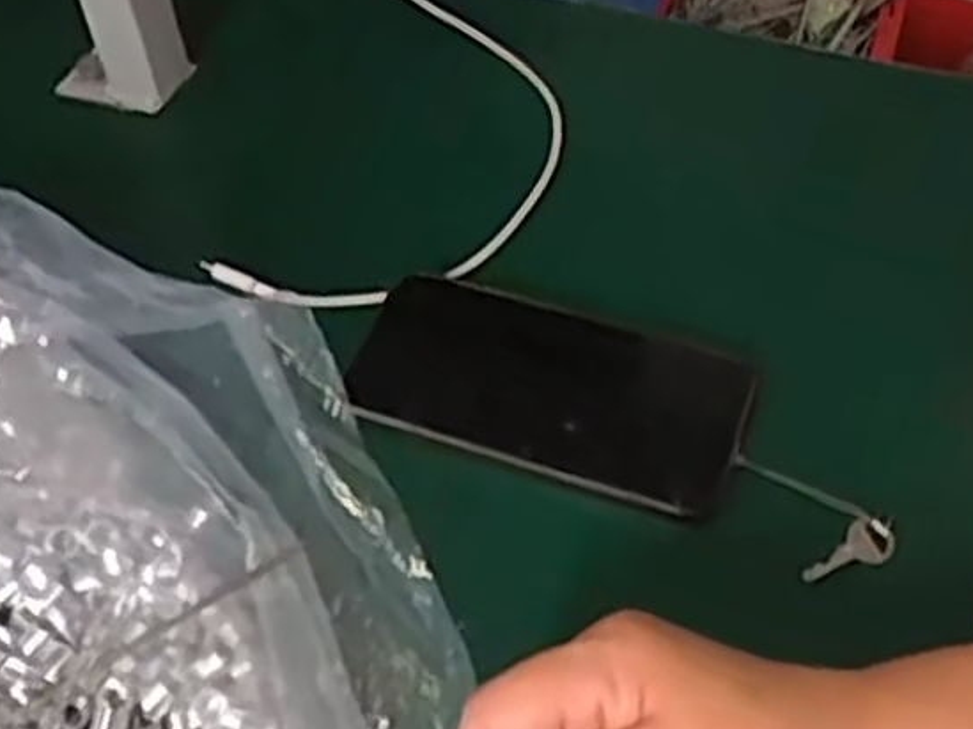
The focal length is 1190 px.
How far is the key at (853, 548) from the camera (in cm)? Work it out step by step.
Edges: (874, 517), (809, 584)
Actual size across the line of sight ≈ 3.5 cm
Size in pixels = √((874 - 809)² + (584 - 517)²) = 93 px
Distance = focal length × actual size / size in pixels = 1190 × 3.5 / 93 = 44.8 cm
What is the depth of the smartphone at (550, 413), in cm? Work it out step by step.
Edges: (368, 333), (739, 450)
Actual size across the line of sight ≈ 15.9 cm
Size in pixels = √((739 - 368)² + (450 - 333)²) = 389 px
Distance = focal length × actual size / size in pixels = 1190 × 15.9 / 389 = 48.6 cm
